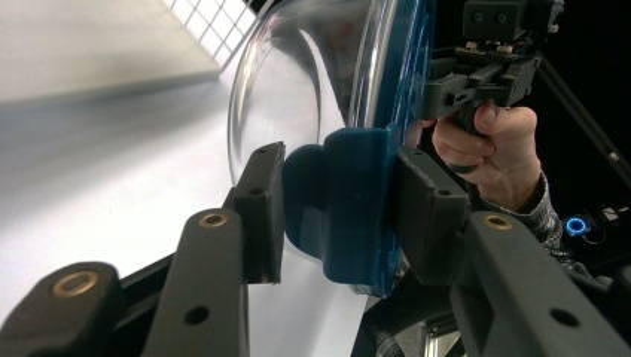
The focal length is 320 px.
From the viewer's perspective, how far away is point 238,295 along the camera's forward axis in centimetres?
5.5

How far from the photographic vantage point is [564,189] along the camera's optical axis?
119.0 centimetres

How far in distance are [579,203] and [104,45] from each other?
4.916 feet

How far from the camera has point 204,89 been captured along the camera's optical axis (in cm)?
36.0

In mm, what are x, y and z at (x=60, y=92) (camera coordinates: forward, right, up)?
(225, -179, 60)

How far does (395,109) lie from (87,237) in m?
0.200

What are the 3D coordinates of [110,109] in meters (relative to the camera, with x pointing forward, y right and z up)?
(0.262, -0.167, 0.057)

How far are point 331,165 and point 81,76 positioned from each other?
0.244m

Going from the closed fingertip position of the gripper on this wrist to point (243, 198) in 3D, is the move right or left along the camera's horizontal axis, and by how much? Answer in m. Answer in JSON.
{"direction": "left", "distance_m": 0.028}

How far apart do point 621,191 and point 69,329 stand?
1557 mm

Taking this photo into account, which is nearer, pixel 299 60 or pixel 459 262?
pixel 459 262

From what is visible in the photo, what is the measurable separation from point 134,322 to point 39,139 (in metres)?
0.218

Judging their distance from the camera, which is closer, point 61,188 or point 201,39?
point 61,188

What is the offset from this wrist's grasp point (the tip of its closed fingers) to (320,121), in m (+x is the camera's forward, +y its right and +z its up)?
(0.014, -0.008, 0.024)

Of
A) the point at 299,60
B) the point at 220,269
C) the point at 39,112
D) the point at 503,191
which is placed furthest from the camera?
the point at 503,191

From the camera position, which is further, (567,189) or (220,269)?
(567,189)

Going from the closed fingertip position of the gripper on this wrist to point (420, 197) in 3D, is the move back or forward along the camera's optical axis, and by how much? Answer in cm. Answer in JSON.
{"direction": "back", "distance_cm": 2.6}

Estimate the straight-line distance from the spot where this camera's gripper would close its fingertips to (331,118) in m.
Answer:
0.027

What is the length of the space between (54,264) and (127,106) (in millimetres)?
147

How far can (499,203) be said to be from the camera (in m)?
0.322

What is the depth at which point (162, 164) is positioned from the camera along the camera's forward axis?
267 millimetres

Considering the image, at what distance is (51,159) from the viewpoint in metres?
0.210

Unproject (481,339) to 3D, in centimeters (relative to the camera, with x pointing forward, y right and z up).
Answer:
(6.8, 3.5, -3.4)

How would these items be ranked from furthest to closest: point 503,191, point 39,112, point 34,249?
point 503,191
point 39,112
point 34,249

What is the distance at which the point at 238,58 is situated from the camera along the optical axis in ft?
1.480

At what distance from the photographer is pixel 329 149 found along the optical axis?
9.9 cm

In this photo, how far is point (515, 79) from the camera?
21.0cm
